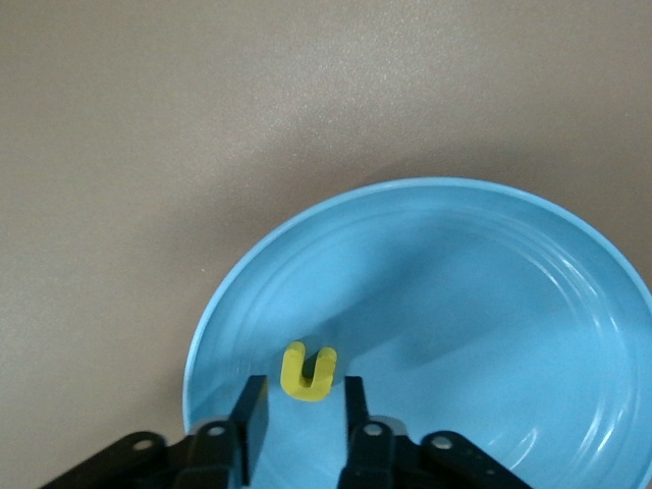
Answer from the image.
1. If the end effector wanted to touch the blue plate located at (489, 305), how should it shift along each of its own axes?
0.079 m right; 0.038 m up; 0.008 m forward
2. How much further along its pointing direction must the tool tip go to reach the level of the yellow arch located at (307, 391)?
0.007 m
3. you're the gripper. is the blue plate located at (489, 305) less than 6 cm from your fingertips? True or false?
false
